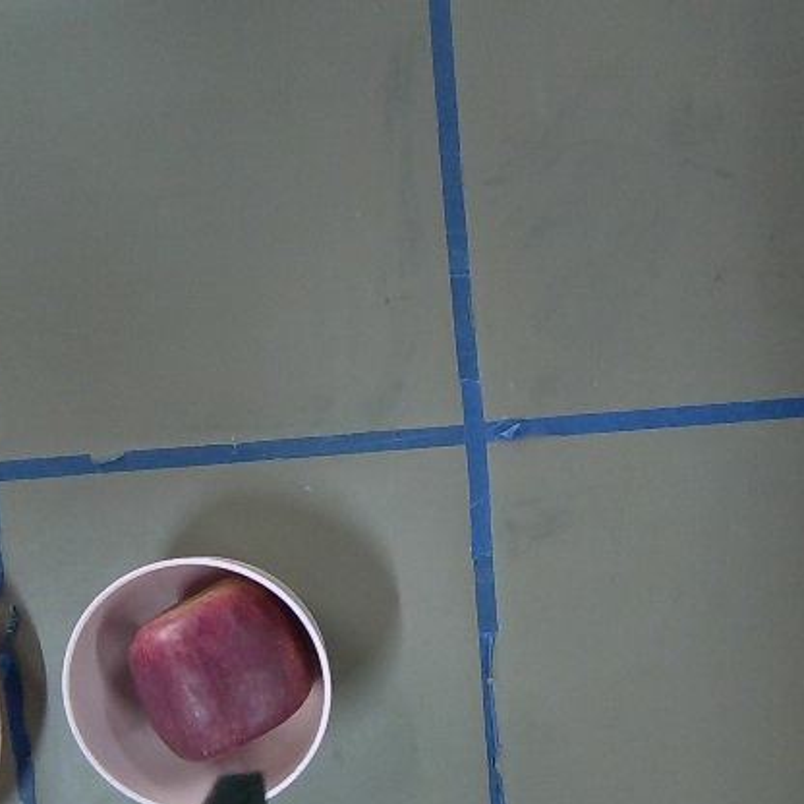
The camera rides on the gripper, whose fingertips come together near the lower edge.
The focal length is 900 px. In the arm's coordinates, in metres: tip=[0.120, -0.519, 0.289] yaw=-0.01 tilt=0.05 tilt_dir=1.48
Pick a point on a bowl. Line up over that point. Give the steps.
Bowl: at (93, 719)
Where the gripper would land: (495, 554)
Offset right in the image ~ -0.184 m
Offset up in the image ~ -0.066 m
Image right, in the arm's axes = (cos(yaw), sin(yaw)) = (cos(-0.01), sin(-0.01)) = (1.000, -0.010)
Image up, in the arm's axes = (-sin(yaw), cos(yaw)) = (0.010, 1.000)
Move = offset right * image right + offset up * image up = -0.184 * (1.000, -0.010) + (-0.066) * (0.010, 1.000) = (-0.185, -0.064) m
Target = tip + move = (0.120, -0.519) + (-0.185, -0.064) = (-0.065, -0.583) m
Distance to move = sqrt((-0.185)**2 + (-0.064)**2) = 0.196 m
Lined up before moving (within 0.02 m)? 0.196 >= 0.02, so no
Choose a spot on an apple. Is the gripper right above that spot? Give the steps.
Apple: at (227, 671)
Where the gripper would land: (495, 554)
Offset right in the image ~ -0.118 m
Offset up in the image ~ -0.039 m
Image right, in the arm's axes = (cos(yaw), sin(yaw)) = (cos(-0.01), sin(-0.01)) = (1.000, -0.010)
Image up, in the arm's axes = (-sin(yaw), cos(yaw)) = (0.010, 1.000)
Move = offset right * image right + offset up * image up = -0.118 * (1.000, -0.010) + (-0.039) * (0.010, 1.000) = (-0.118, -0.038) m
Target = tip + move = (0.120, -0.519) + (-0.118, -0.038) = (0.002, -0.557) m
Distance to move = sqrt((-0.118)**2 + (-0.038)**2) = 0.124 m
Lined up (within 0.02 m)? 0.124 >= 0.02, so no
